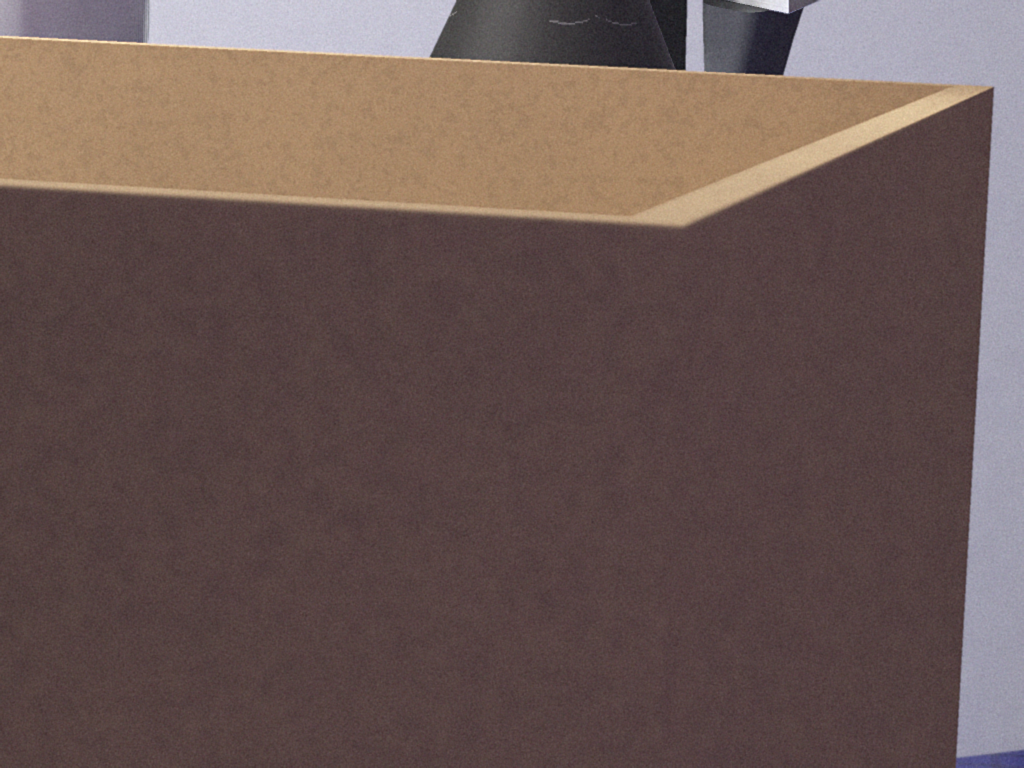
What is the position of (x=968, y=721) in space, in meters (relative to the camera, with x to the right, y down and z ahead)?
(0.538, 0.398, 4.414)

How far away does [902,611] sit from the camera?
581mm

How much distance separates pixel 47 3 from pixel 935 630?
0.772 ft

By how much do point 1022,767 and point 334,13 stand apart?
1.261 metres

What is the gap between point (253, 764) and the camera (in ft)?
1.282

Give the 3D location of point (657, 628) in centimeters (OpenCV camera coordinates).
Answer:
(1.5, 2.5, 37.9)

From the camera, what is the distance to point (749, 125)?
26.27 inches

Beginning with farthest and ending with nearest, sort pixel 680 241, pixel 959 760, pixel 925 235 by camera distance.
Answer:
pixel 959 760 → pixel 925 235 → pixel 680 241

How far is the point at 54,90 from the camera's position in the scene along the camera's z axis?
2.284 feet

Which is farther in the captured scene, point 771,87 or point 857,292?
point 771,87

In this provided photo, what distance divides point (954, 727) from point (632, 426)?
1.011 ft

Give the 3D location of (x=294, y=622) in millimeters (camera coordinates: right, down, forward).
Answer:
(-23, 25, 388)

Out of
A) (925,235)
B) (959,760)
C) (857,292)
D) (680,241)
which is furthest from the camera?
(959,760)

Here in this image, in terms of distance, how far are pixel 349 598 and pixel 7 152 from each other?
33.0 cm

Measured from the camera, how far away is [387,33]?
386.2 cm

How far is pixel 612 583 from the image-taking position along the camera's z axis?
38.0 cm

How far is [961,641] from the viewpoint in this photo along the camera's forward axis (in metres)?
0.674

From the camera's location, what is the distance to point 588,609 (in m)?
0.380

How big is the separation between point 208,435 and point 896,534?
0.659 ft

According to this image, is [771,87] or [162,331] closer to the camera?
[162,331]

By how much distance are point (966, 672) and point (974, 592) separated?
0.313 ft

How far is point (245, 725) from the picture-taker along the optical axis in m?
0.391
